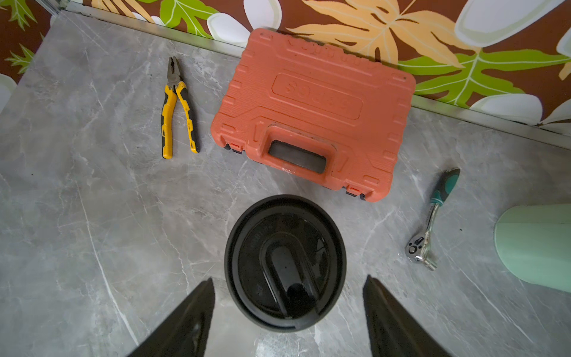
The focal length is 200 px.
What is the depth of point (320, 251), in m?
0.134
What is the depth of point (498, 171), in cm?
32.4
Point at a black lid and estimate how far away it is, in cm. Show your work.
Position in the image: (284, 259)
Opposite edges: (224, 263), (345, 263)
Span in pixels = 345 - 224 = 121 px
True span ≈ 8.7 cm
Depth = focal length · true span / span in pixels = 200 · 8.7 / 121 = 14.4 cm
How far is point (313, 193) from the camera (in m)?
0.324
